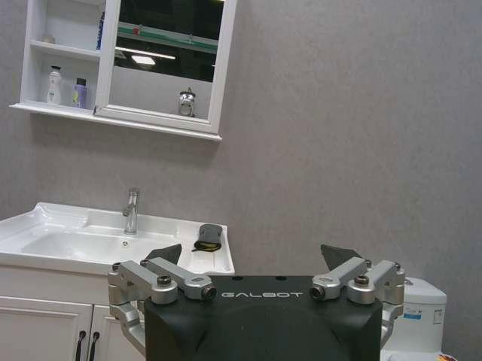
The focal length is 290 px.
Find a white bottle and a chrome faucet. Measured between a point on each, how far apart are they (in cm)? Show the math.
White bottle: at (54, 98), depth ≈ 109.9 cm
Chrome faucet: at (129, 212), depth ≈ 112.4 cm
Gap across the image ≈ 51.7 cm
Depth gap = 112.4 − 109.9 = 2.5 cm
Straight-line distance = √(gap across the image² + depth gap²) = √(51.7² + 2.5²) = 51.8 cm
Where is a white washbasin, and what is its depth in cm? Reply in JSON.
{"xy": [61, 237], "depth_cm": 107.0}
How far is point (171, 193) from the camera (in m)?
1.225
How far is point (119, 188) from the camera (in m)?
1.220
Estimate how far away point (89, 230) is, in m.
1.160
